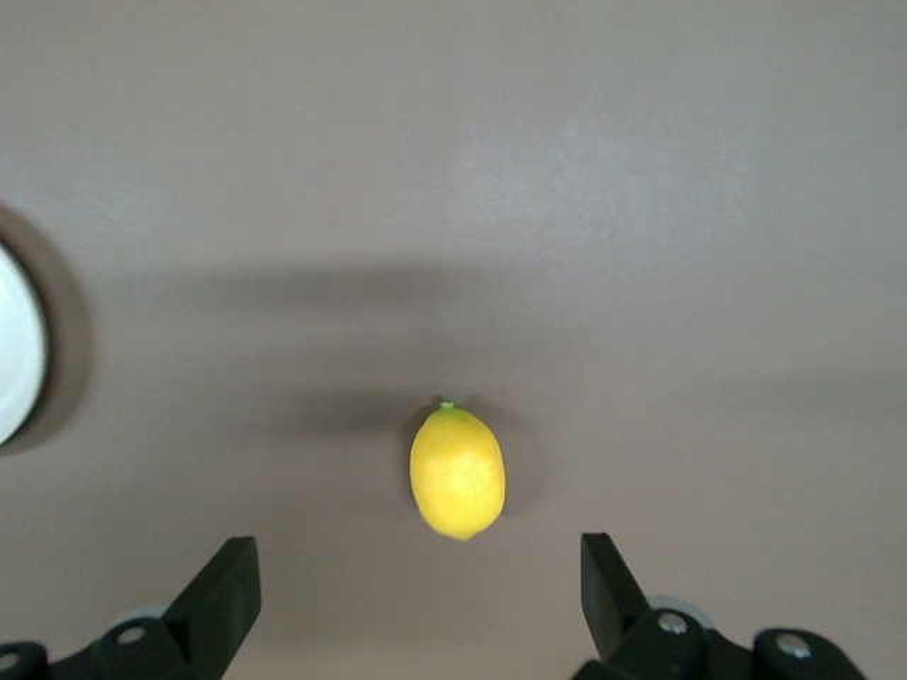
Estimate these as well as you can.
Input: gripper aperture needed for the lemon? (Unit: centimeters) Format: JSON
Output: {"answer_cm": 6.1}
